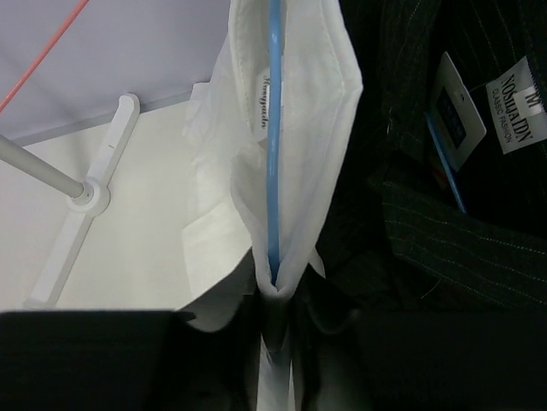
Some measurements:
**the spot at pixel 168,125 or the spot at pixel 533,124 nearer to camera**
The spot at pixel 533,124

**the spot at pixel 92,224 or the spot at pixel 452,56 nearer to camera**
The spot at pixel 452,56

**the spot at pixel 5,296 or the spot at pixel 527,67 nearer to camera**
The spot at pixel 527,67

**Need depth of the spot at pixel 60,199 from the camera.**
0.561m

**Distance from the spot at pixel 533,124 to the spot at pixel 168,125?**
0.551m

